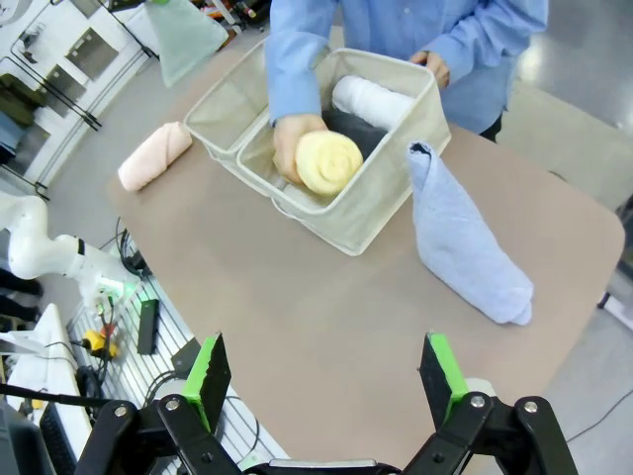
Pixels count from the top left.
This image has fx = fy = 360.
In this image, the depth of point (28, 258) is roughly 68.8cm.
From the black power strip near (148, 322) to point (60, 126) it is 390.1cm.
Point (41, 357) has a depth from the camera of 89.7cm.
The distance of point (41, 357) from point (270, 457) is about 86.7cm.
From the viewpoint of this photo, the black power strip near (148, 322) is 87.4cm away.
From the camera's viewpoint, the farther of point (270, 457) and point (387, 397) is point (270, 457).
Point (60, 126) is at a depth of 331.4cm.
